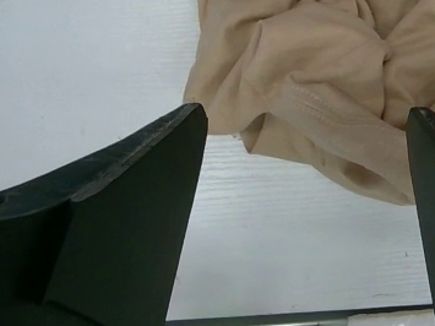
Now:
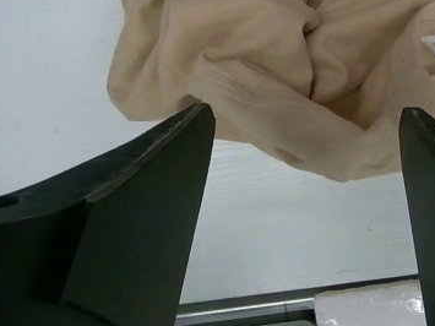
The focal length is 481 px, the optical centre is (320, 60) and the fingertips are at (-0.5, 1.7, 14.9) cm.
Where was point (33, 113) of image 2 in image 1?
[100, 119]
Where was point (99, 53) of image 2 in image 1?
[172, 67]
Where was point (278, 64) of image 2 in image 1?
[357, 90]
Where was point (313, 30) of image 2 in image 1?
[386, 61]
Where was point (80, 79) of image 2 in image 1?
[149, 90]
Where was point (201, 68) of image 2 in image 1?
[289, 88]
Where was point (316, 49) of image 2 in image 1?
[389, 79]
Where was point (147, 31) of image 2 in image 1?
[229, 50]
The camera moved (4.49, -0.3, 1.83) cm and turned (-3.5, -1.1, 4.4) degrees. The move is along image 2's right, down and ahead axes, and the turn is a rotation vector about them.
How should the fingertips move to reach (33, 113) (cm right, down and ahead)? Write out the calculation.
Same point in image 1: (100, 119)
Lens distortion: small
Without the rotation = (100, 119) rotated by (3.5, 1.1, -4.4) degrees = (116, 105)
Parallax in x = 116 - 33 = 83 px
Pixels from centre = 116 - 320 = -204 px
Depth = (focal length · move right - pixels from centre · move ahead) / parallax = (481 · 4.49 - (-204) · 1.83) / 83 = (2159.69 - (-373.32)) / 83 = 2533.01 / 83 = 30.5 cm
Right of the camera ≈ -18.4 cm
Down from the camera ≈ 3.4 cm
Offset = (right, down, depth) - fingertips = (-18.4, 3.4, 30.5) - (-0.5, 1.7, 14.9) = (-17.9, 1.7, 15.6) cm
Is that point where the fingertips would close? no
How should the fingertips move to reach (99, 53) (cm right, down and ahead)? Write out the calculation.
Same point in image 1: (172, 67)
Lens distortion: small
Without the rotation = (172, 67) rotated by (3.5, 1.1, -4.4) degrees = (182, 49)
Parallax in x = 182 - 99 = 83 px
Pixels from centre = 182 - 320 = -138 px
Depth = (focal length · move right - pixels from centre · move ahead) / parallax = (481 · 4.49 - (-138) · 1.83) / 83 = (2159.69 - (-252.54)) / 83 = 2412.23 / 83 = 29.1 cm
Right of the camera = (x - centre x) · depth / focal length = (99 - 320) · 29.1 / 481 = -13.4 cm
Down from the camera = (y - centre y) · depth / focal length = (53 - 60) · 29.1 / 481 = -0.4 cm
Offset = (right, down, depth) - fingertips = (-13.4, -0.4, 29.1) - (-0.5, 1.7, 14.9) = (-12.9, -2.1, 14.2) cm
Is that point where the fingertips would close? no
